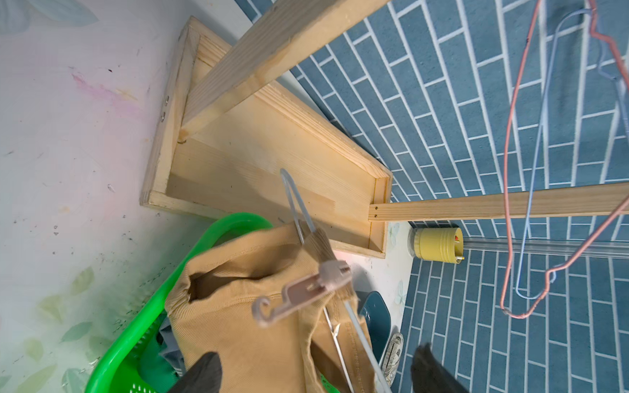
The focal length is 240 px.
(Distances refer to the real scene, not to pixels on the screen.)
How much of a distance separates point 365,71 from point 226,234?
0.372 metres

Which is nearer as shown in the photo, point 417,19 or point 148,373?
point 148,373

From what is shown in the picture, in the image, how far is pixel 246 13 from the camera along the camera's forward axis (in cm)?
45.1

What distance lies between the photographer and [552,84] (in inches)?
15.50

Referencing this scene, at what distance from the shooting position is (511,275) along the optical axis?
0.769 meters

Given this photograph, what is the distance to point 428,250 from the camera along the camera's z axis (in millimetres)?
842

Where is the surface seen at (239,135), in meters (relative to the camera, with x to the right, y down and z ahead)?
(-0.127, -0.093, 0.418)

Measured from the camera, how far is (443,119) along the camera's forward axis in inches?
20.12

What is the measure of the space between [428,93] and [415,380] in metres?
0.489

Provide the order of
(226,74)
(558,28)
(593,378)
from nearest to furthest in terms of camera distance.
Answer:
(226,74) → (558,28) → (593,378)

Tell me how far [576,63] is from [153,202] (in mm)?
596

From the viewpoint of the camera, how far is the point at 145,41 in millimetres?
341

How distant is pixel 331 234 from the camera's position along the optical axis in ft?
1.880

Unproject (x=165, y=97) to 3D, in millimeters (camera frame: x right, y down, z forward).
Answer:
(-204, -125, 342)

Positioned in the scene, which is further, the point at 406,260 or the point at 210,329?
the point at 406,260

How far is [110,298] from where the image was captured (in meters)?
0.286

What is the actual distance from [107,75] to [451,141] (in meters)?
0.612
